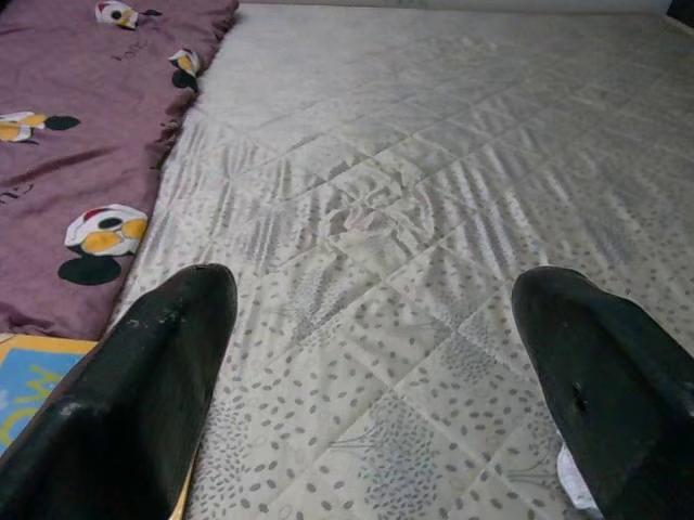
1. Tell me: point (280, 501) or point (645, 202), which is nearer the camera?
point (280, 501)
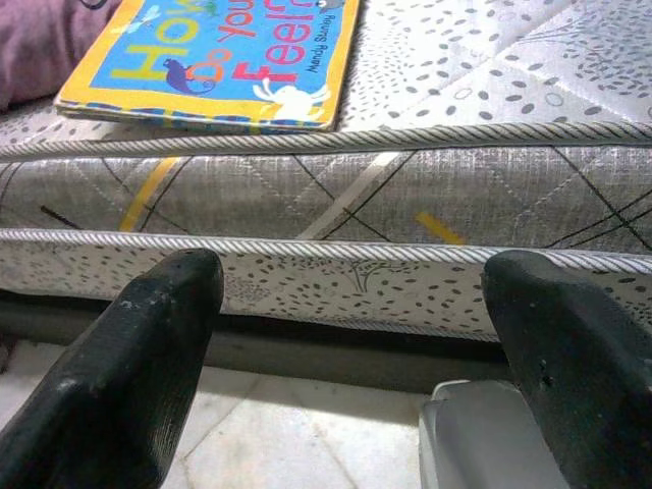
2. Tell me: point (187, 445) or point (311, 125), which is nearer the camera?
point (311, 125)
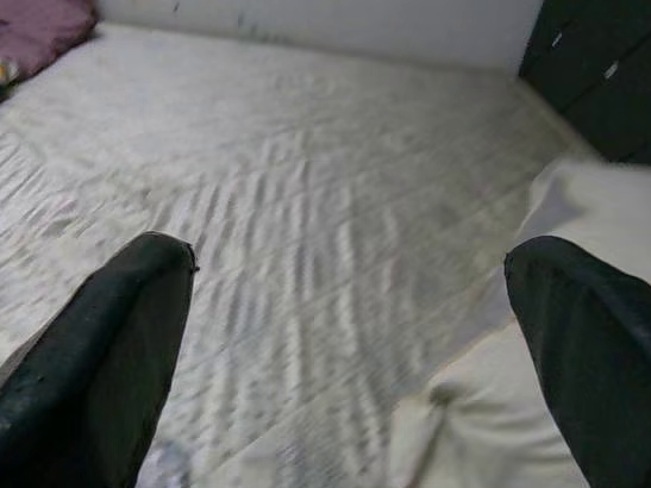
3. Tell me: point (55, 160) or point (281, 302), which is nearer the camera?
point (281, 302)
